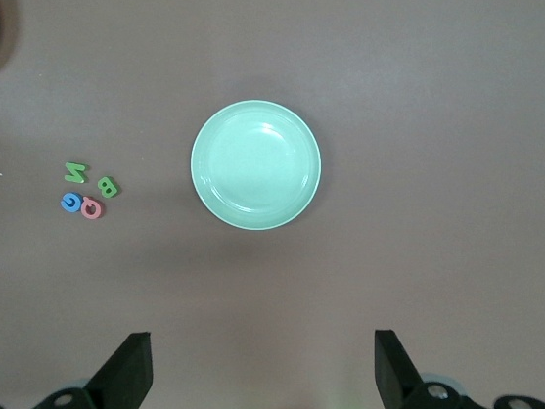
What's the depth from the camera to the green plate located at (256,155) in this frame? I'd estimate 59.5 cm.
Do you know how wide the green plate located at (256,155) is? About 19.6 cm, judging by the image.
